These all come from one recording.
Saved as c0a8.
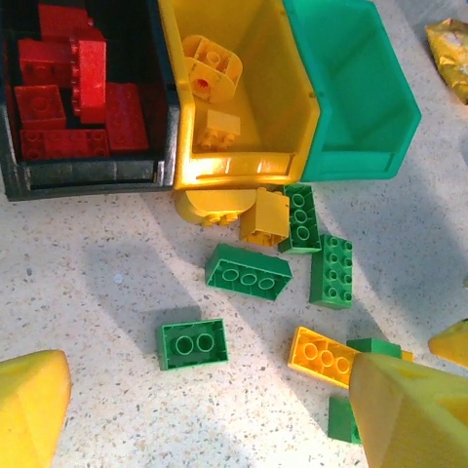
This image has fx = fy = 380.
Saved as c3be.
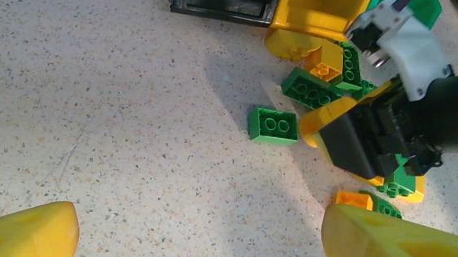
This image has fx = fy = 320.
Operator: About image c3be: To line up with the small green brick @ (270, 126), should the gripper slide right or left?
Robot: right
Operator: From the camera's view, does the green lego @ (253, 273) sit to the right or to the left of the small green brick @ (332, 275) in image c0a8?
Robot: left
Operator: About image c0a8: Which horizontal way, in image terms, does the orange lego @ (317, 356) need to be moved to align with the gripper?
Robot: left
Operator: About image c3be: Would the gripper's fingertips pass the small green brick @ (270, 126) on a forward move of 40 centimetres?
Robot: yes
